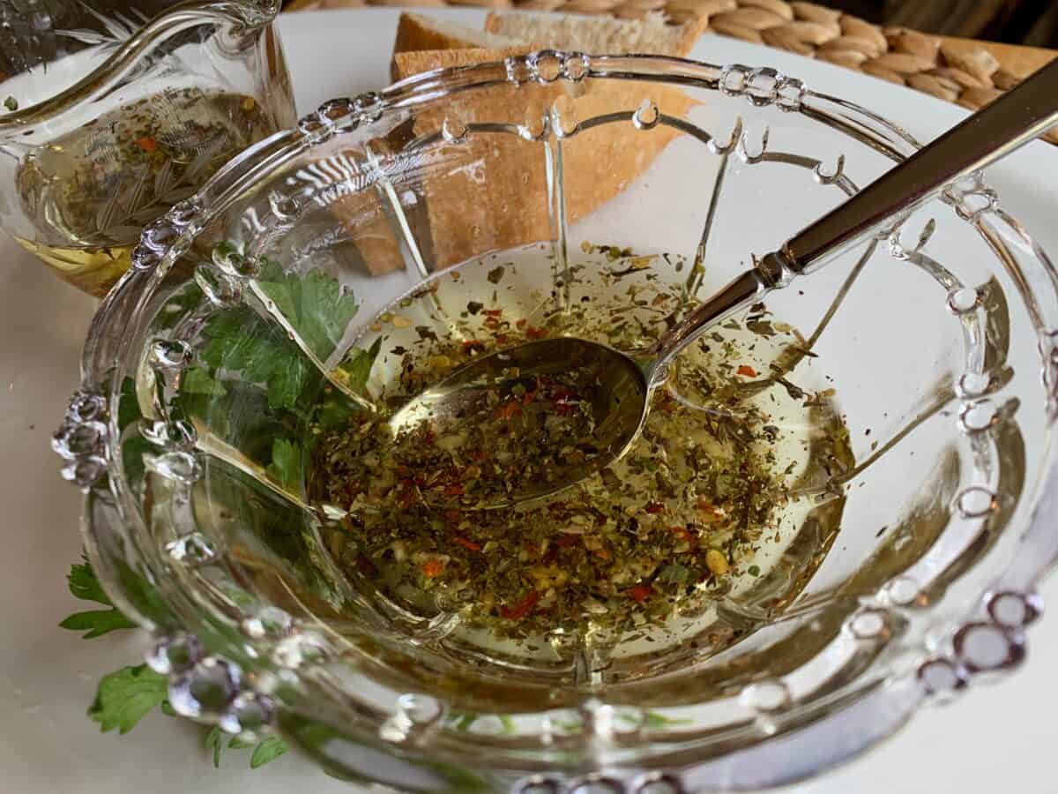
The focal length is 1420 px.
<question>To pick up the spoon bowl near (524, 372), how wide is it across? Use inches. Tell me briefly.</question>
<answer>It measures about 1.2 inches.</answer>
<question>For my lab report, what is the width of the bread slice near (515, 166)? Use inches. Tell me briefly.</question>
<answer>It's about 2.8 inches across.</answer>
